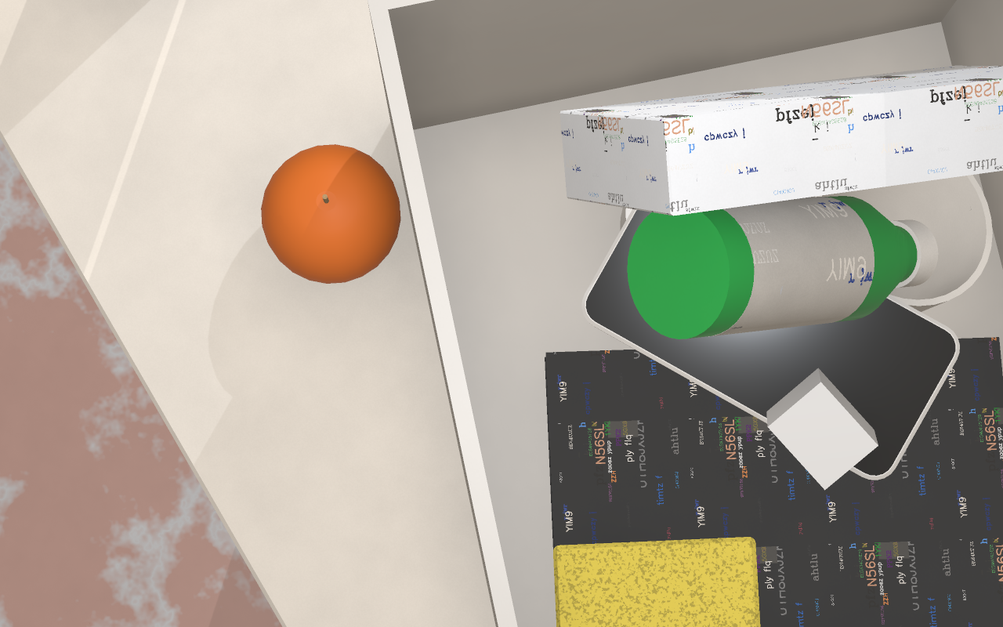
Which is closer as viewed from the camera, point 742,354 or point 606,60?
point 742,354

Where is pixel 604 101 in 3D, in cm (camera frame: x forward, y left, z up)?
(112.7, -5.4, 11.0)

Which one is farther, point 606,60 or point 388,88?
point 606,60

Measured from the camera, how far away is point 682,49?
1.078 m

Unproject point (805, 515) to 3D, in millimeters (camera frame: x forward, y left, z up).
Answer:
(1060, -148, -99)

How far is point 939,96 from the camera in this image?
0.863 m

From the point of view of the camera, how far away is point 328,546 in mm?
1094

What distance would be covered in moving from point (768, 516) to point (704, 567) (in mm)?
76

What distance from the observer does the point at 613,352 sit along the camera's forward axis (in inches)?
42.39

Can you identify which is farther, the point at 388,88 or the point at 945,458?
the point at 945,458

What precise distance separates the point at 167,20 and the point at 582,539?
1.145 feet

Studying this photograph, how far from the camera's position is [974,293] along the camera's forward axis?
3.651 ft

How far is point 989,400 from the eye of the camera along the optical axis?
1075 mm

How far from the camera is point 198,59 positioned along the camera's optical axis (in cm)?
113.3

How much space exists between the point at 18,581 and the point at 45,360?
0.207 meters

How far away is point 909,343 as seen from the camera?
0.954 metres

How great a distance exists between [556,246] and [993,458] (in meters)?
0.244

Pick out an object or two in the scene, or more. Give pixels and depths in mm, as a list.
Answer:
- box (786,140): 839 mm
- block (821,429): 927 mm
